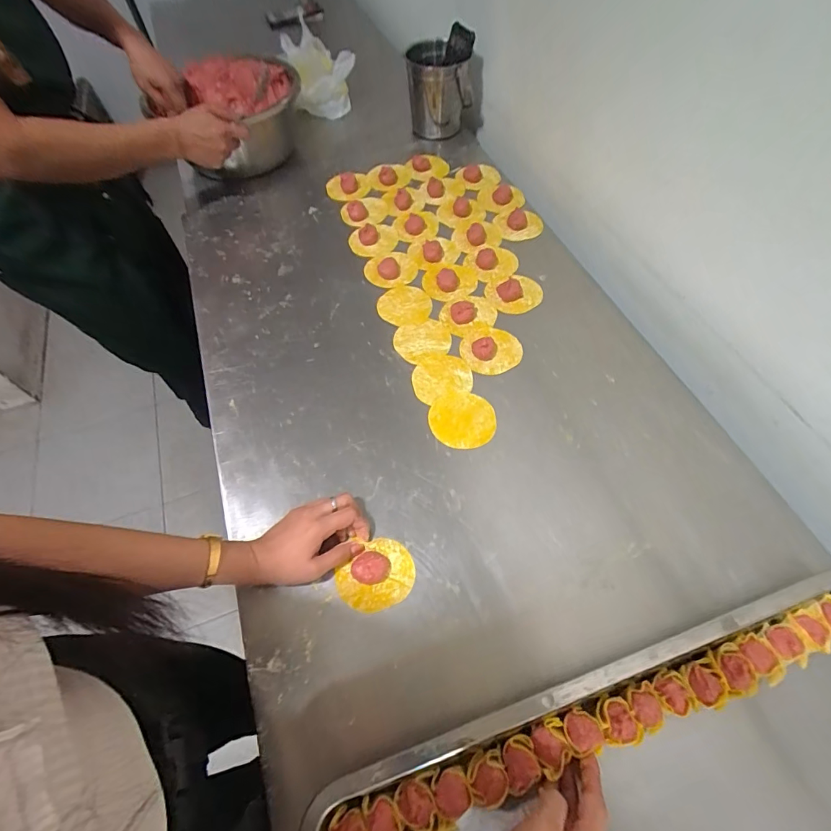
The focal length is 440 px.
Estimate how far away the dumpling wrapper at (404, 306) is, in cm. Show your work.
Opposite edges: (376, 306), (432, 306)
Real size ~ 8.7 cm
Apparent size = 432 - 376 = 56 px
Depth = focal length * real size / apparent size = 440 * 8.7 / 56 = 68.4 cm
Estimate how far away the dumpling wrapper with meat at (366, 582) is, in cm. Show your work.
Opposite edges: (333, 575), (416, 575)
Real size ~ 8.7 cm
Apparent size = 416 - 333 = 83 px
Depth = focal length * real size / apparent size = 440 * 8.7 / 83 = 46.1 cm
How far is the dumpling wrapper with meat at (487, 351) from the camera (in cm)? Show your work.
Opposite edges: (459, 351), (523, 351)
Real size ~ 9.0 cm
Apparent size = 523 - 459 = 64 px
Depth = focal length * real size / apparent size = 440 * 9.0 / 64 = 61.9 cm
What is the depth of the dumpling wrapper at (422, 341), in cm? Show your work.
Opposite edges: (394, 349), (450, 331)
Real size ~ 8.5 cm
Apparent size = sqrt((450 - 394)**2 + (349 - 331)**2) = 59 px
Depth = focal length * real size / apparent size = 440 * 8.5 / 59 = 63.4 cm
